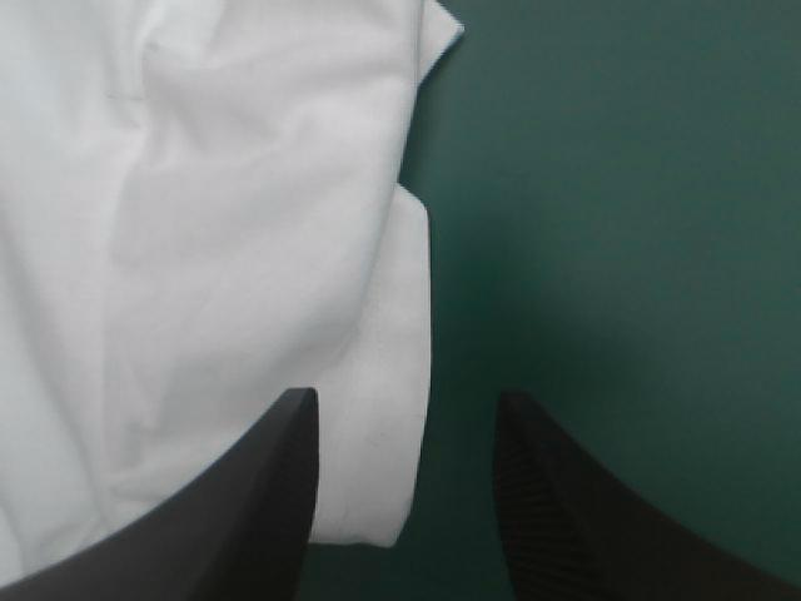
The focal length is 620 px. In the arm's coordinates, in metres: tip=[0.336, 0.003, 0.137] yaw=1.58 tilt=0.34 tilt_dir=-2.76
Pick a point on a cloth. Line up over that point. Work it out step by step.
Cloth: pixel (213, 237)
Spot straight below the gripper: (427, 375)
Error right in the picture ~ -0.064 m
Error up in the picture ~ 0.039 m
Picture right, in the arm's axes = (cos(yaw), sin(yaw)) = (cos(1.58), sin(1.58)) = (-0.009, 1.000)
Picture up, in the arm's axes = (-sin(yaw), cos(yaw)) = (-1.000, -0.009)
Move = error right * picture right + error up * picture up = -0.064 * (-0.009, 1.000) + 0.039 * (-1.000, -0.009) = (-0.038, -0.064) m
Target = tip + move = (0.336, 0.003) + (-0.038, -0.064) = (0.298, -0.061) m
Length of the move = sqrt((-0.038)**2 + (-0.064)**2) = 0.074 m
Lined up to begin with (within 0.02 m)? 0.074 >= 0.02, so no
